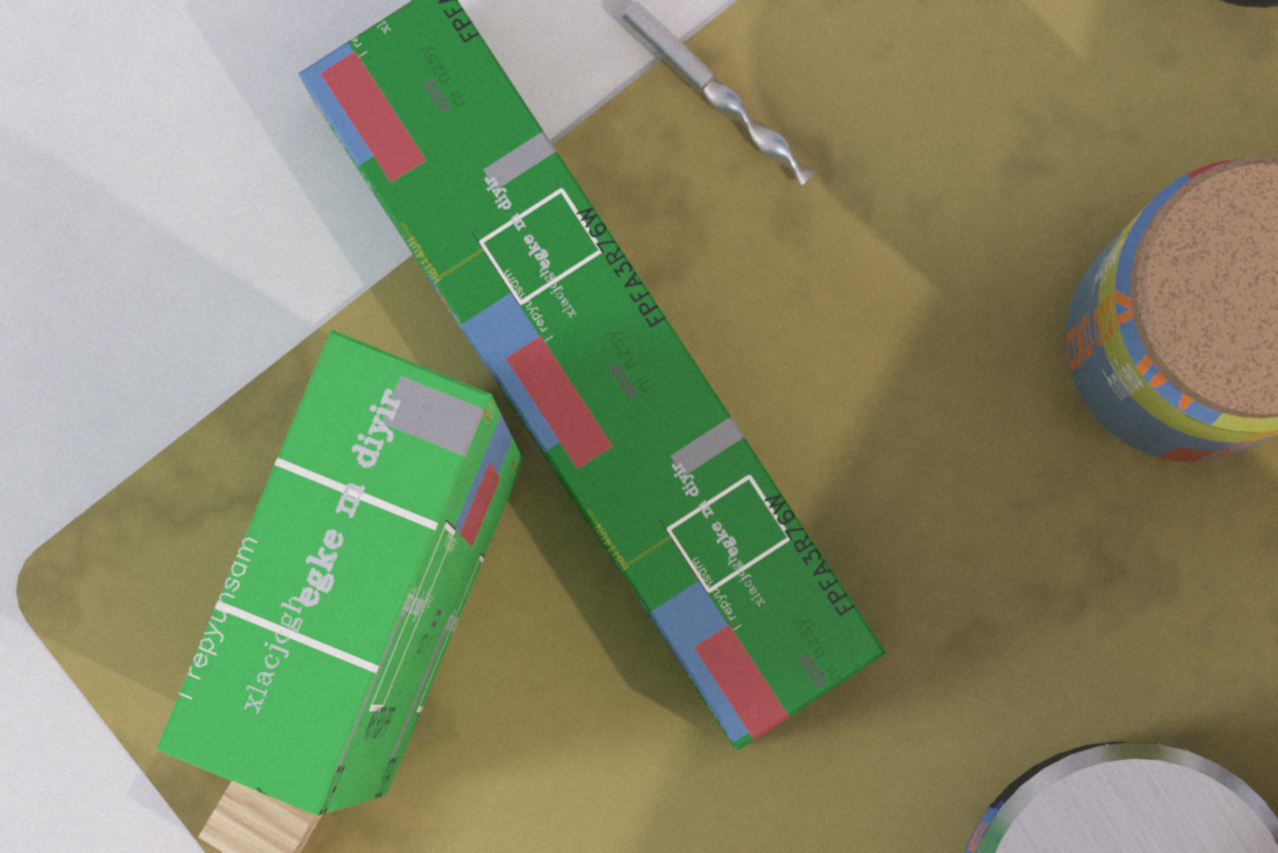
3D dist the cube located at (257, 823) to pixel (578, 364): 5.5 inches
Distance (pixel (256, 215), the box located at (346, 582)): 8.6 inches
estimated 3D distance, pixel (910, 518) to pixel (496, 142): 5.7 inches
pixel (1115, 217) to pixel (662, 605) dist: 6.3 inches
